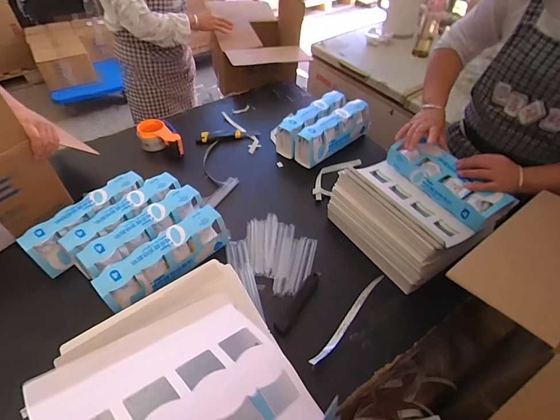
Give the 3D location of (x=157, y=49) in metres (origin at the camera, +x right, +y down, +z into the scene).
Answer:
(-0.483, -0.631, 1.312)

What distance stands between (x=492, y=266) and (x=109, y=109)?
2527 mm

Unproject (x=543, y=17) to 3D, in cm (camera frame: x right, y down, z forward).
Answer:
(52.0, -37.9, 65.9)

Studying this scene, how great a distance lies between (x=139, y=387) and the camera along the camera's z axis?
0.392 metres

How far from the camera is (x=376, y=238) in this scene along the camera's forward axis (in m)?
0.722

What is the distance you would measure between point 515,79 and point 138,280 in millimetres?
872

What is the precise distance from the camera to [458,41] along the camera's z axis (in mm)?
808

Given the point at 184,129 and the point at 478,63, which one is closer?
the point at 184,129

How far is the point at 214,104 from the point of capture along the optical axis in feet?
3.848

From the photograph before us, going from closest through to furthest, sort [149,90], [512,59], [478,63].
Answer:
1. [512,59]
2. [478,63]
3. [149,90]

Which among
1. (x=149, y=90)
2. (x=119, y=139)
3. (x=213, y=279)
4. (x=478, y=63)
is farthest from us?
(x=149, y=90)

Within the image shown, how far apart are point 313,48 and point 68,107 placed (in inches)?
75.66

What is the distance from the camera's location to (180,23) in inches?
47.61

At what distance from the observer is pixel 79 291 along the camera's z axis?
70.7 cm

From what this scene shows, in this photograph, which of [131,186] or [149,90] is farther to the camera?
[149,90]

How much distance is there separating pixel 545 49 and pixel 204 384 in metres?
0.848

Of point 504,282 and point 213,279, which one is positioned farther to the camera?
point 504,282

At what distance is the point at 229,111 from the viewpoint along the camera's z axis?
113.7 cm

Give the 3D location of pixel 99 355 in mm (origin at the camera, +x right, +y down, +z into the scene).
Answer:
(-228, 184, 422)

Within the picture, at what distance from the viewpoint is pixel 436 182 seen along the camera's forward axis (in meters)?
0.744

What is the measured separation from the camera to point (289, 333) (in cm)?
64.3

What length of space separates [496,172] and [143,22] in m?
1.168

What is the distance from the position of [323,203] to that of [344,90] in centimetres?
79.0
